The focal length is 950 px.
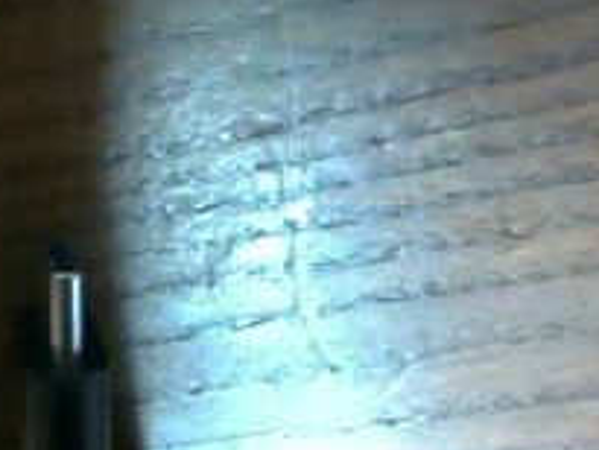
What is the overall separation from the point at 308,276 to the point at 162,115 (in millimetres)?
20

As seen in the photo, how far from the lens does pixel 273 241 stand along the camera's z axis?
7.6 centimetres

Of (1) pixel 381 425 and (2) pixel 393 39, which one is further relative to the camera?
(1) pixel 381 425

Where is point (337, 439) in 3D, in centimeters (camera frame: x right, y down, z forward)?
(0.3, 2.0, 9.2)

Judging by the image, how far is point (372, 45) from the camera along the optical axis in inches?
2.65

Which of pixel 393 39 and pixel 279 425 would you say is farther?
pixel 279 425

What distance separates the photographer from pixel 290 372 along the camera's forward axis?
0.085 meters

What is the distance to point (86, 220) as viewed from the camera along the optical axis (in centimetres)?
7.0

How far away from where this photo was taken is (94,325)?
76mm

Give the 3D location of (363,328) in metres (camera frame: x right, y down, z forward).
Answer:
(0.005, 0.009, 0.084)

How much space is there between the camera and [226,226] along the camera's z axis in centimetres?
7.4

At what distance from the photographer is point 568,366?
9.3 cm

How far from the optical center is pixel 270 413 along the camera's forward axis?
8.8 centimetres

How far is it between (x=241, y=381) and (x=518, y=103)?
0.032m

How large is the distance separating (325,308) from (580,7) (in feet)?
0.095

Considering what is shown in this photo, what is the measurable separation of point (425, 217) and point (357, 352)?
14mm

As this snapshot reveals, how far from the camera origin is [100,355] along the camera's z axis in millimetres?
78

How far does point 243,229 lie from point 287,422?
2.3 cm

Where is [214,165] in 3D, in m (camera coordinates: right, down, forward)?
(-0.006, -0.004, 0.070)

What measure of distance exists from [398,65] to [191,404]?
0.115 ft
